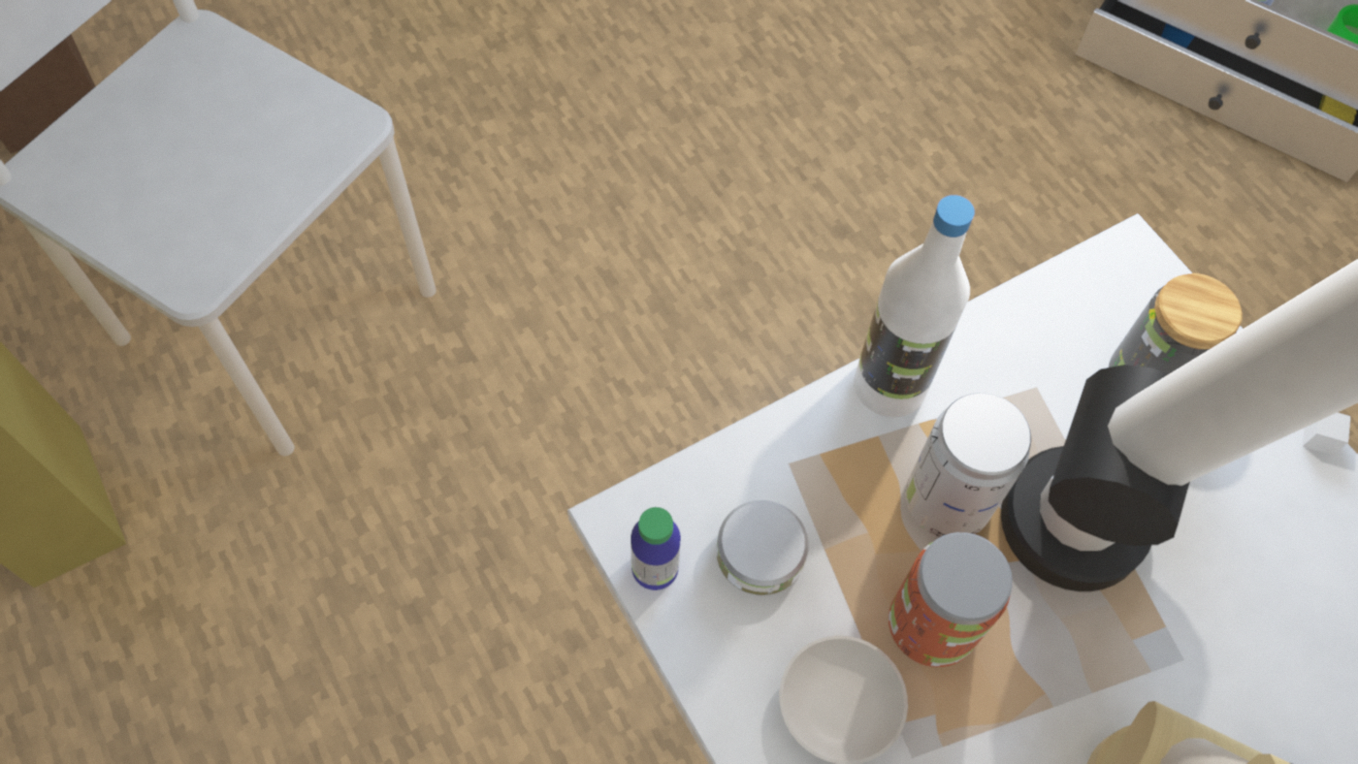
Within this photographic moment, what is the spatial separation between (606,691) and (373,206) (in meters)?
1.020

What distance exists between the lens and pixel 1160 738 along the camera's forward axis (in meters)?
0.961

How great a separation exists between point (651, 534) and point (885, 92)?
1643 mm

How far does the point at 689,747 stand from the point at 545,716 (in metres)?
0.223

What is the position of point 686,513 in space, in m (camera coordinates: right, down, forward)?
(0.007, 0.127, 1.184)

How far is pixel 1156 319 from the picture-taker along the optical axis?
1.152 m

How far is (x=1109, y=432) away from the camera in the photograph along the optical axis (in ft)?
3.306

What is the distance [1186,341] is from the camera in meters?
1.131

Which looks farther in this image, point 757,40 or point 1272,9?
point 757,40

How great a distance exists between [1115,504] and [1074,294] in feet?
1.207

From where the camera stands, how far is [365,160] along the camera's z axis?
1.790 m

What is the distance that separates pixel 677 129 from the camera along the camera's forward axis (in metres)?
2.406

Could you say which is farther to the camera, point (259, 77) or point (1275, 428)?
point (259, 77)

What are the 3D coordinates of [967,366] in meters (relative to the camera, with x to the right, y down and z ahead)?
(0.299, -0.017, 1.268)

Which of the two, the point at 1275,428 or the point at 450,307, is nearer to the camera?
the point at 1275,428

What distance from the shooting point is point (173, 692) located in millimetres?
1867

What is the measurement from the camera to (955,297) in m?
1.065

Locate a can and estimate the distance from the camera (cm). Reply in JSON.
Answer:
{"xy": [761, 547], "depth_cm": 113.2}

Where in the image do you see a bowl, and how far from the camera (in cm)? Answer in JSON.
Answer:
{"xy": [843, 699], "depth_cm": 109.8}
